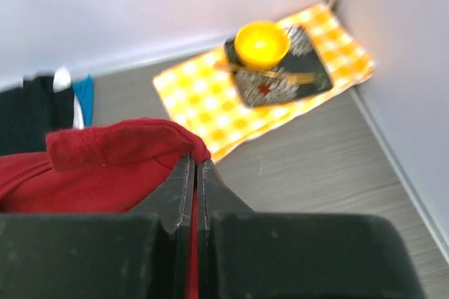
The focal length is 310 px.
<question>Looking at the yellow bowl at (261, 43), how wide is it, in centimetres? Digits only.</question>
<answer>11.2</answer>
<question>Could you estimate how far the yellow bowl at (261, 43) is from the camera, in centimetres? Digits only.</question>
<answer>65.4</answer>
